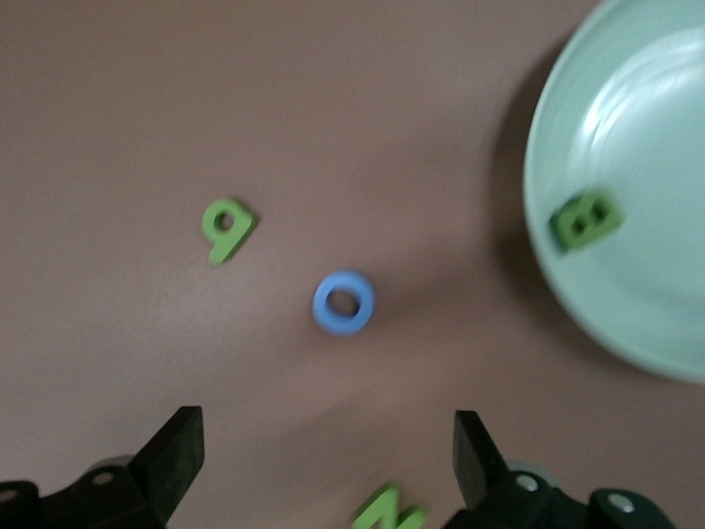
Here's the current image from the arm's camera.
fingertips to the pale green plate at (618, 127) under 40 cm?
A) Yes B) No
A)

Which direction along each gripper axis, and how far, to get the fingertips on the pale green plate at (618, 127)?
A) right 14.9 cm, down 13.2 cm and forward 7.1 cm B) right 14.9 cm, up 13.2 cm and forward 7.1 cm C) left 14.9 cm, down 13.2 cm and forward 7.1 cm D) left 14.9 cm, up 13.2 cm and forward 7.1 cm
B)

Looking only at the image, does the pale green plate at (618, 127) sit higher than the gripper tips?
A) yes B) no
A)

